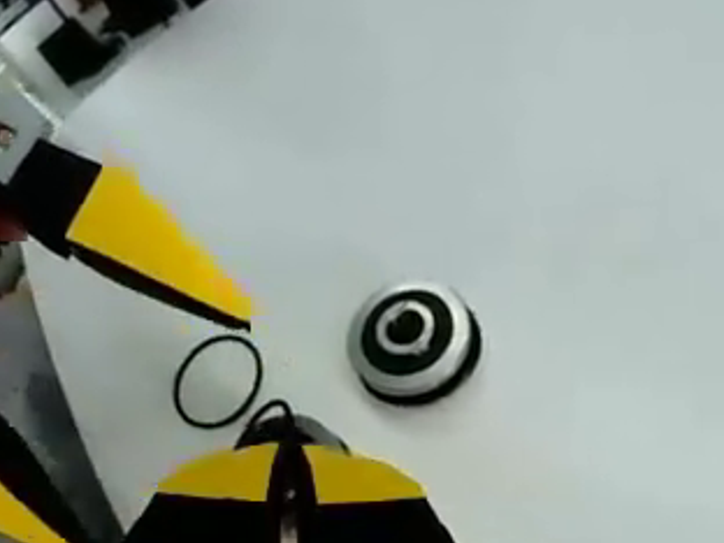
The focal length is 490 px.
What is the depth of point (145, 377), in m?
0.212
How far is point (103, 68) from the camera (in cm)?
286.3
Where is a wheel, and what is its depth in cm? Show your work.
Location: (414, 339)
Endpoints: (367, 390), (459, 298)
Size in the image = √((459 − 367)² + (390 − 298)²) = 130 px
Actual size ≈ 4.1 cm
Depth = focal length × actual size / size in the image = 490 × 4.1 / 130 = 15.5 cm
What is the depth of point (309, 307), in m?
0.197
